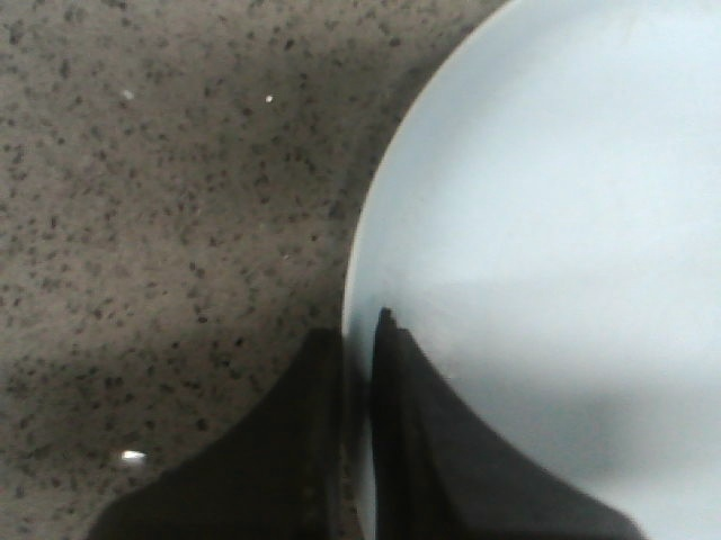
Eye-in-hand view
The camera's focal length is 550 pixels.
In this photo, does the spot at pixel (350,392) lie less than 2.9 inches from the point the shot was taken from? Nope
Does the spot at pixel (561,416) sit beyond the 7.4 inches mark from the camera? Nope
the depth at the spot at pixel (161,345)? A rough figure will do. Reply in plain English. The spot at pixel (161,345) lies at roughly 5 inches from the camera.
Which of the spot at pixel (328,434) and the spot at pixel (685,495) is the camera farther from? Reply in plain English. Measured from the camera, the farther of the spot at pixel (328,434) and the spot at pixel (685,495) is the spot at pixel (685,495).
